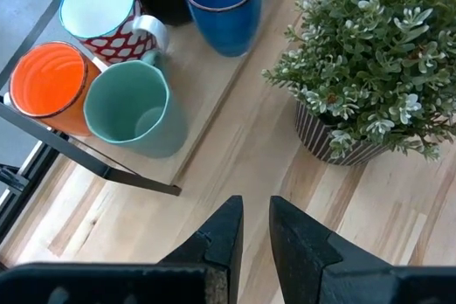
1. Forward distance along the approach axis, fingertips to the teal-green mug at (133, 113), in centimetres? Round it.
The teal-green mug at (133, 113) is 25 cm ahead.
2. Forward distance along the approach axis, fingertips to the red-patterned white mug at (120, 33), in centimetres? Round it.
The red-patterned white mug at (120, 33) is 22 cm ahead.
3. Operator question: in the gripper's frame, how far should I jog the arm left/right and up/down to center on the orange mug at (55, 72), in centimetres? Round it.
To line the gripper up with the orange mug at (55, 72) in its own frame, it should move 21 cm to the left and 4 cm up.
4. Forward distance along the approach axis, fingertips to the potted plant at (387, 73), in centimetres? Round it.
The potted plant at (387, 73) is 11 cm ahead.
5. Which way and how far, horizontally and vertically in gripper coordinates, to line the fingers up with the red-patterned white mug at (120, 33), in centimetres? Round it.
In gripper coordinates, pointing the fingers straight at the red-patterned white mug at (120, 33) calls for a shift of 13 cm to the left and 8 cm up.
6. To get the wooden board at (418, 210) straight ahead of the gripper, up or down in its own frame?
To aim directly at the wooden board at (418, 210), the end effector must shift, in its own frame, down.
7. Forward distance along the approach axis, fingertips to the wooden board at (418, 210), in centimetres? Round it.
The wooden board at (418, 210) is 21 cm ahead.
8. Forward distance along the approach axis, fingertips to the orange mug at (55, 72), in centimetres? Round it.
The orange mug at (55, 72) is 22 cm ahead.
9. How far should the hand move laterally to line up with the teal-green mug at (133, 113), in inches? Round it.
About 5 in to the left.
